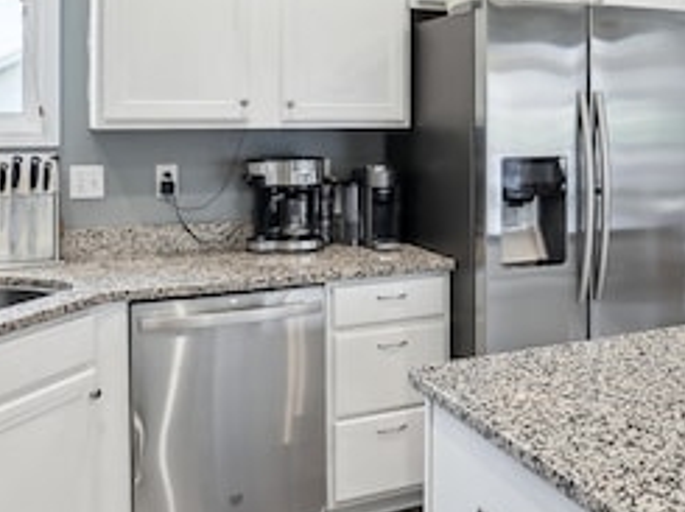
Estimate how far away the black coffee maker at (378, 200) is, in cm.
329.9
